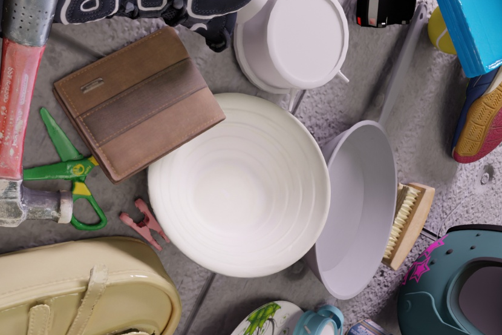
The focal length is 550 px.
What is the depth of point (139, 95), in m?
0.47
